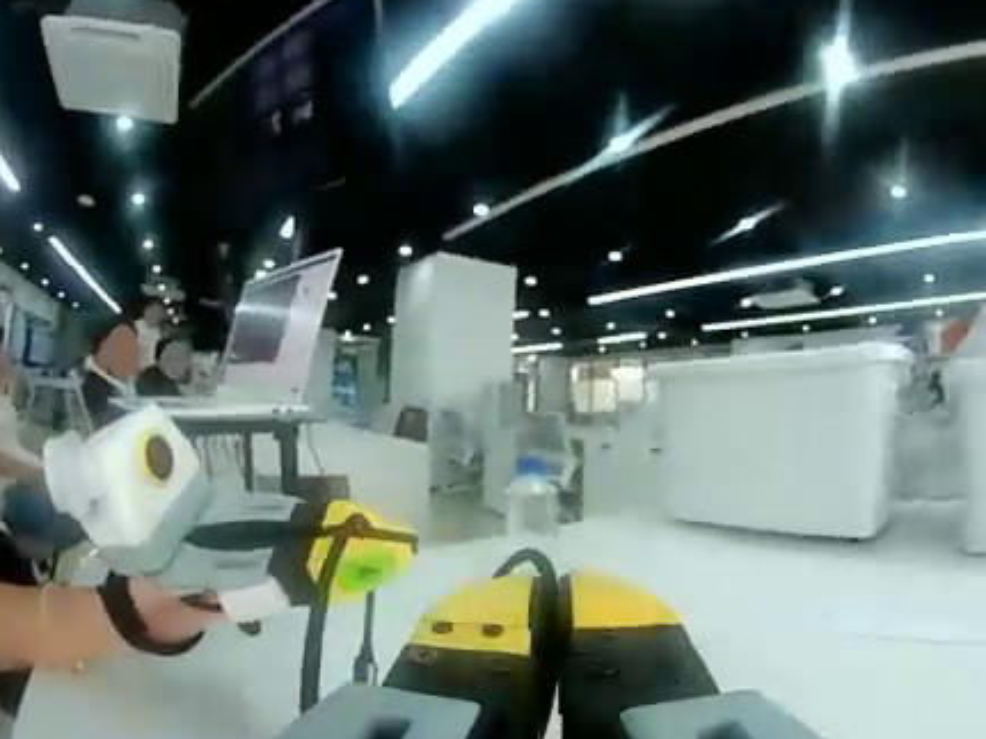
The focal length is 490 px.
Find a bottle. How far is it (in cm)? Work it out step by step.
Position in the image: (534, 493)
Opposite edges: (533, 458), (533, 534)
Size in pixels = 534 - 458 = 76 px
Real size ≈ 9.0 cm
Distance = focal length × real size / size in pixels = 490 × 9.0 / 76 = 58.0 cm
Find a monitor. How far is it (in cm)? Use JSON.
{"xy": [280, 310], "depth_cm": 71.5}
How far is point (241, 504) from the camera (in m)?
0.21
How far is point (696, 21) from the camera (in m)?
2.19
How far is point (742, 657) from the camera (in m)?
0.30
